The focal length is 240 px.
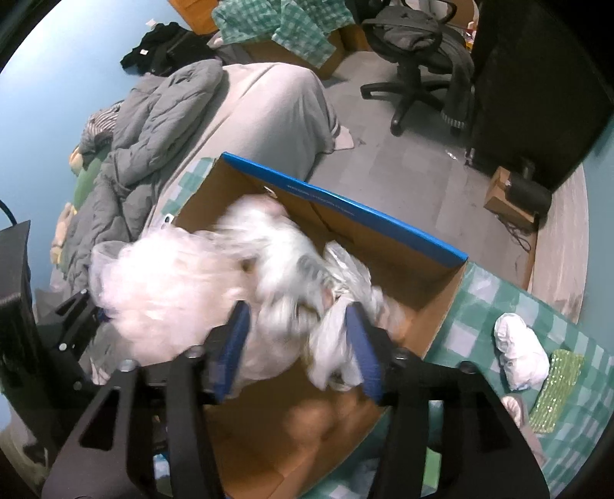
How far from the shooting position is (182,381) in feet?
0.20

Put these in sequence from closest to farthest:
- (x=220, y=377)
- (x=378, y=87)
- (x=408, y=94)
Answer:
(x=220, y=377) → (x=408, y=94) → (x=378, y=87)

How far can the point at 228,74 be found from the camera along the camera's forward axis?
0.92 metres

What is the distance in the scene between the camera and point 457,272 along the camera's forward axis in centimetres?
12.3

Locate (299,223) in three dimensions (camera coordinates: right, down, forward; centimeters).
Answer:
(0.4, -2.9, 27.5)

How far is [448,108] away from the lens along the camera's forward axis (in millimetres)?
753

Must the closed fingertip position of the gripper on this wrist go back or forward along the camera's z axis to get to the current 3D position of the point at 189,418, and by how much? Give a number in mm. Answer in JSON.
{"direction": "back", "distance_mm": 81}

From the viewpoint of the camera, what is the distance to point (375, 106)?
111.2cm

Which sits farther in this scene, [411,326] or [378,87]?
[378,87]

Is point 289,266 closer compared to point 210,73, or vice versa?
point 289,266

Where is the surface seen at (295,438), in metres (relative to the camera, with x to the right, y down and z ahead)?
(-0.002, 0.221, 0.210)

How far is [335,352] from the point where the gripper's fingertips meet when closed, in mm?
35

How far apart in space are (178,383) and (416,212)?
102.1 centimetres

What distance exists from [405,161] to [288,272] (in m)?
1.06

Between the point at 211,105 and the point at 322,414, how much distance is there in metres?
1.09

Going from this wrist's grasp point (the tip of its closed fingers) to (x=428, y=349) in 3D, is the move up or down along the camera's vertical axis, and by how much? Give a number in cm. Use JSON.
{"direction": "down", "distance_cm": 1.9}

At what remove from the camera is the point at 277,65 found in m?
0.80

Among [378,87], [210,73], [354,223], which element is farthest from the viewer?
[378,87]

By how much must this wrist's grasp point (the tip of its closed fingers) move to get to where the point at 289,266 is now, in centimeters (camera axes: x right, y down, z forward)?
(-0.6, -2.5, 2.3)

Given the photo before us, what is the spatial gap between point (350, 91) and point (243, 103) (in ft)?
2.61

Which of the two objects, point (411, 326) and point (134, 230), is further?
point (134, 230)

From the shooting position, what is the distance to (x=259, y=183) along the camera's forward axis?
23.6 centimetres

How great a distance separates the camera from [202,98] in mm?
746

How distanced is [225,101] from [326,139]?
0.51 meters

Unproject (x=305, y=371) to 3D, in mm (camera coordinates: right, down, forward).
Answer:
(9, 132, 231)

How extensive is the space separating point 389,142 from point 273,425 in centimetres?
119.1

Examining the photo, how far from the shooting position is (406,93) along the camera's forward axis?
0.93 metres
